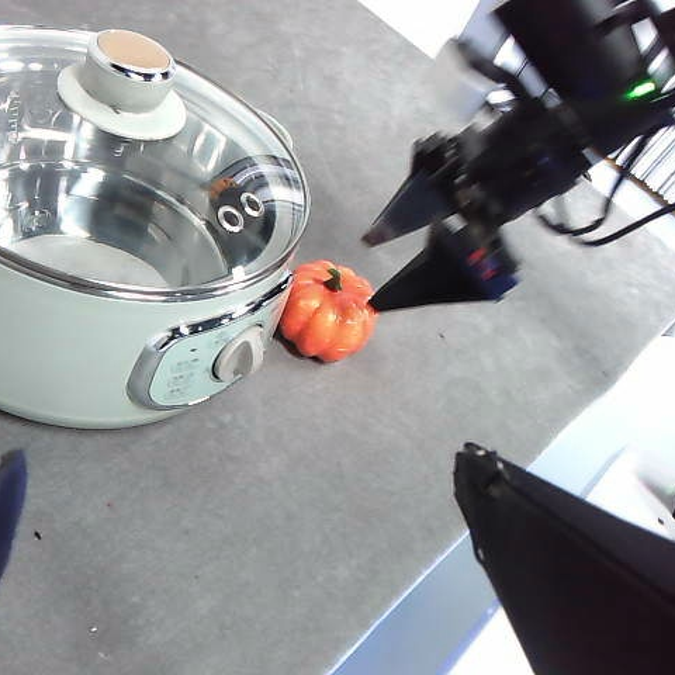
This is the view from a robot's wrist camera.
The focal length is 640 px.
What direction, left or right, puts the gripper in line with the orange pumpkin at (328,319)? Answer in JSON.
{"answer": "right"}
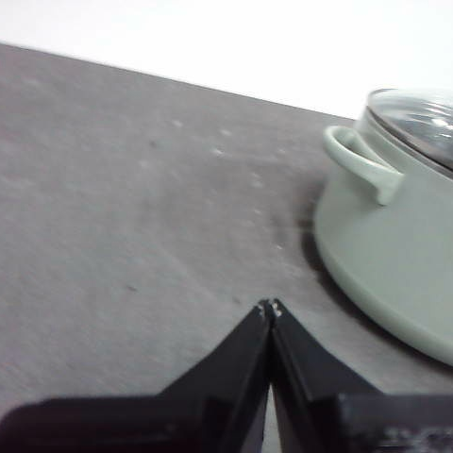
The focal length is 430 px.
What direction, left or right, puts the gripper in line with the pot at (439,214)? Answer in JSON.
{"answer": "right"}
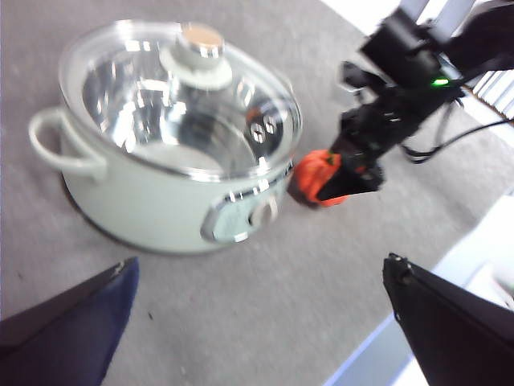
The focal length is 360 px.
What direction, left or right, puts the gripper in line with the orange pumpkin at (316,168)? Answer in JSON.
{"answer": "right"}
